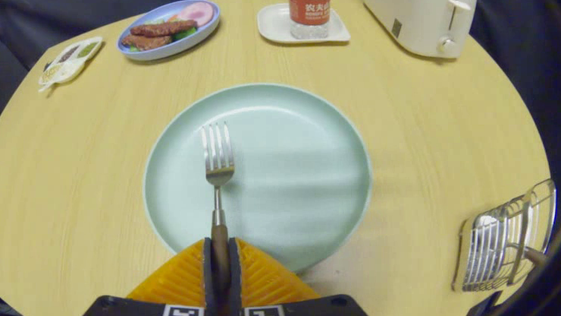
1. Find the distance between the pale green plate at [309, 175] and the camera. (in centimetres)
23.3 cm.
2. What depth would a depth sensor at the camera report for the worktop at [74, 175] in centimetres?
23.7 cm.
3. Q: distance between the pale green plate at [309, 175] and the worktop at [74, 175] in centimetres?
29.4 cm.
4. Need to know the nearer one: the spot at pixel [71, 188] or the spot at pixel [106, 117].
The spot at pixel [71, 188].
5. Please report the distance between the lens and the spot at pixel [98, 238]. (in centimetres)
20.0 cm.
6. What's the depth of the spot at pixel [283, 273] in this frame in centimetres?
10.8 cm.
